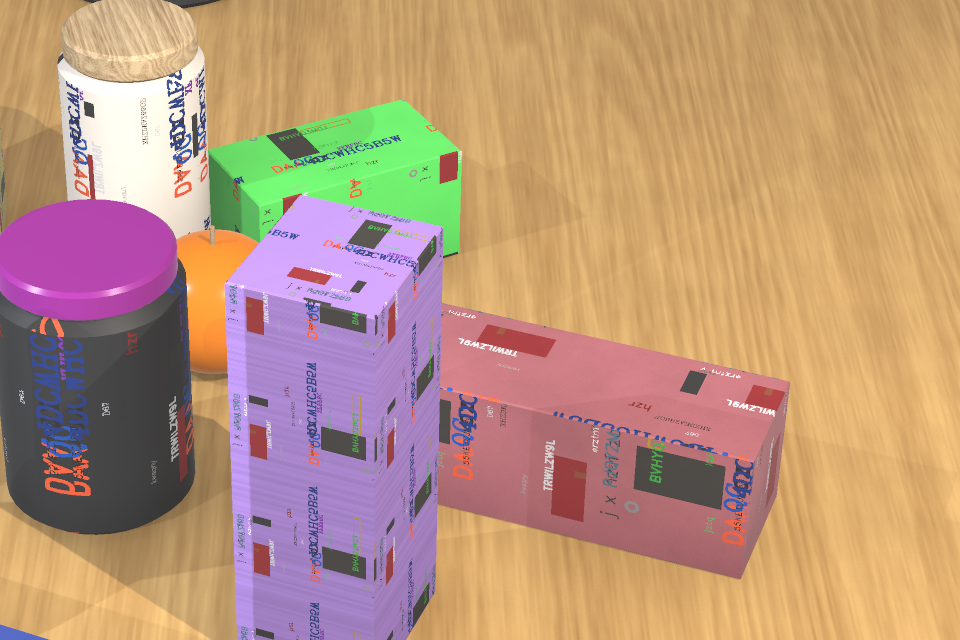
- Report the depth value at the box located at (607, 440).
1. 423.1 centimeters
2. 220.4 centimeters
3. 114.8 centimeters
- 3. 114.8 centimeters
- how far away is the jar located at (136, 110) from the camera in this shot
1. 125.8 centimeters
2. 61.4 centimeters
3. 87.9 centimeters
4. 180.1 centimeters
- 1. 125.8 centimeters
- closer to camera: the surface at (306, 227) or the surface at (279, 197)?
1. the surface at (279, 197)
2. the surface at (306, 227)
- 2. the surface at (306, 227)
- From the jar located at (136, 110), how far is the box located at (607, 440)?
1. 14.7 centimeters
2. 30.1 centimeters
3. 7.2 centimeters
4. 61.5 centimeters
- 2. 30.1 centimeters
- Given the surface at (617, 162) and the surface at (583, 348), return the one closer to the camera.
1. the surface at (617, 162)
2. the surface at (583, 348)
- 2. the surface at (583, 348)
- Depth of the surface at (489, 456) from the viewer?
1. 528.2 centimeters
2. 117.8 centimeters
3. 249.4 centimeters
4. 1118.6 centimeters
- 2. 117.8 centimeters
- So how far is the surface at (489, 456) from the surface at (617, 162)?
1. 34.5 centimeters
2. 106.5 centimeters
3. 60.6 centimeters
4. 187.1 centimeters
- 1. 34.5 centimeters
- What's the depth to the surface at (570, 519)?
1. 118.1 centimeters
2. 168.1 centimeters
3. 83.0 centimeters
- 1. 118.1 centimeters
